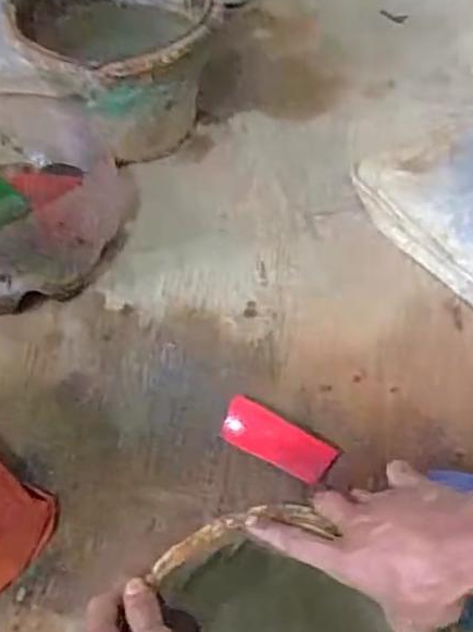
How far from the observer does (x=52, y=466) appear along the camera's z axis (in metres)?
0.634

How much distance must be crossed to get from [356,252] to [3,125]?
0.434 meters

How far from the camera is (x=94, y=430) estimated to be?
0.658 metres

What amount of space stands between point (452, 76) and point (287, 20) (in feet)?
0.949

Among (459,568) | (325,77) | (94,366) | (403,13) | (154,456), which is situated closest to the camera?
(459,568)

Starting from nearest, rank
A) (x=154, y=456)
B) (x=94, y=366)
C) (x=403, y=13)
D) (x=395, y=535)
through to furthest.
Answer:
(x=395, y=535), (x=154, y=456), (x=94, y=366), (x=403, y=13)

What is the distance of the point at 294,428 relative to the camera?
65.2 cm

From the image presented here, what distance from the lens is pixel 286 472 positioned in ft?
2.044

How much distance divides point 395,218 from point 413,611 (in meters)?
0.517

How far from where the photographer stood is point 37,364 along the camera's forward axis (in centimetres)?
71.3

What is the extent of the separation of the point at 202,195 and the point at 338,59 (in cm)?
35.3

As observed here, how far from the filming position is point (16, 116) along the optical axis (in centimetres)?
83.5

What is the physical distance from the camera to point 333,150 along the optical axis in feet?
3.015

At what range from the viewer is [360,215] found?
84.7 centimetres

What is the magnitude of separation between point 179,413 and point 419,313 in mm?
273

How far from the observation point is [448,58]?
1066mm

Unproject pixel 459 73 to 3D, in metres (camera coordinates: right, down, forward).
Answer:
(0.307, -0.332, 1.019)

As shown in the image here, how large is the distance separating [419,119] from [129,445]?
57.9cm

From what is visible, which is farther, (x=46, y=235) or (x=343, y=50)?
(x=343, y=50)

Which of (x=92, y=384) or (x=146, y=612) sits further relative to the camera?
(x=92, y=384)

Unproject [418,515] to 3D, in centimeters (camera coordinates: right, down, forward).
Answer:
(11.4, 12.5, 43.6)

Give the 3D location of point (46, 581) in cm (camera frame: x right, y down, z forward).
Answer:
(-15.8, 21.9, 56.3)

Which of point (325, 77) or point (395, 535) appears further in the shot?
point (325, 77)
